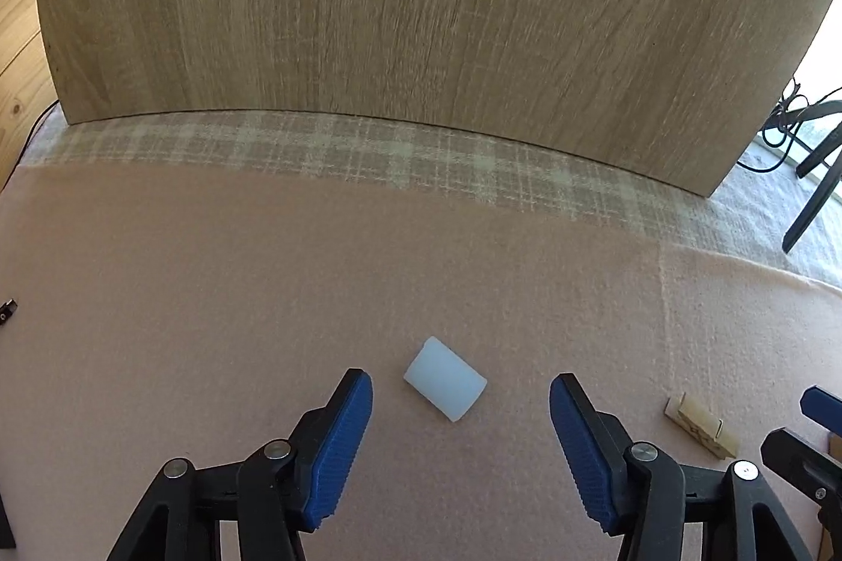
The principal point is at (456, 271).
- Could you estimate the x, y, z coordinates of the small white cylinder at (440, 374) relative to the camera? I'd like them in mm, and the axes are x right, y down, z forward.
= [-8, 36, 137]
